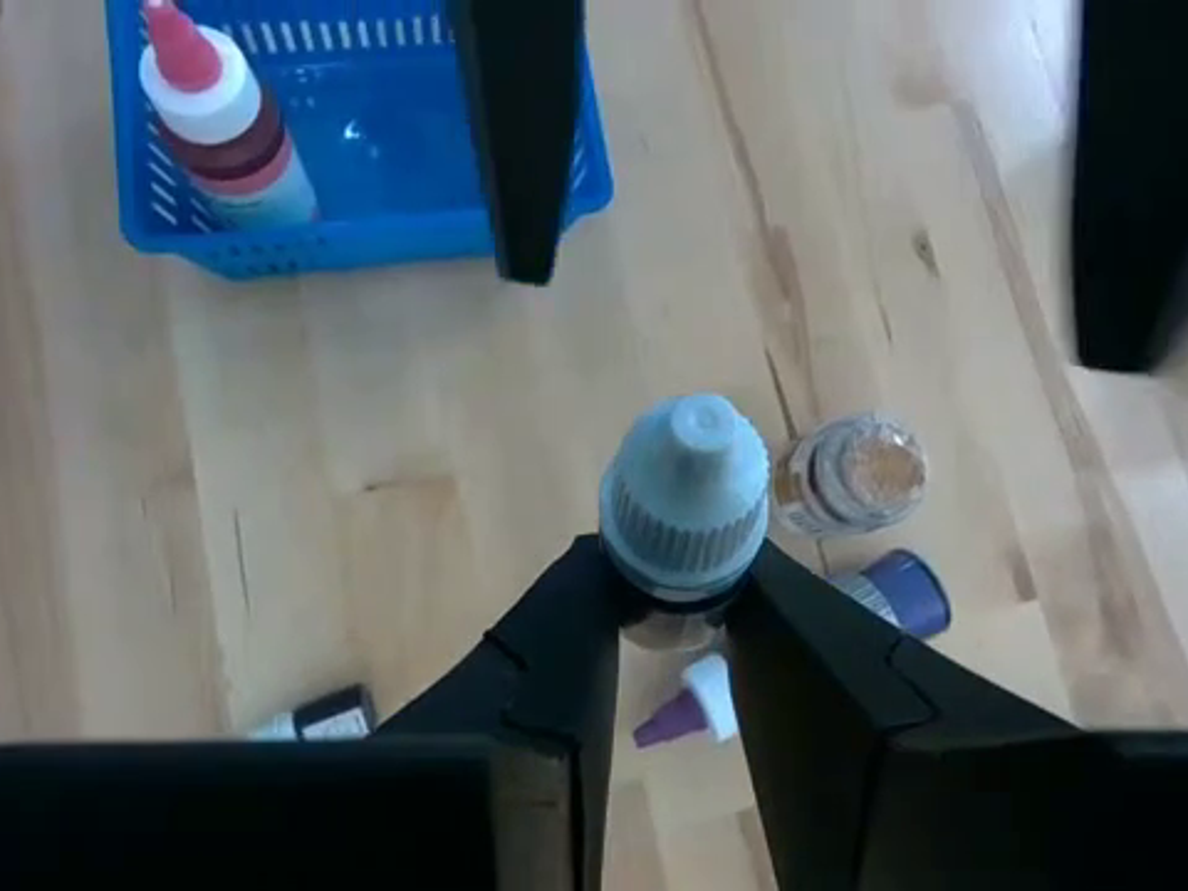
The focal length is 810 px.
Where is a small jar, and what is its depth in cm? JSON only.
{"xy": [850, 476], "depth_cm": 26.4}
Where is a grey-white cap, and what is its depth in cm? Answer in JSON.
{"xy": [684, 496], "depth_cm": 7.5}
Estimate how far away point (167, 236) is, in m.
0.242
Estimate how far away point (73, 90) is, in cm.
30.4
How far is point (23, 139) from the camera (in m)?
0.297
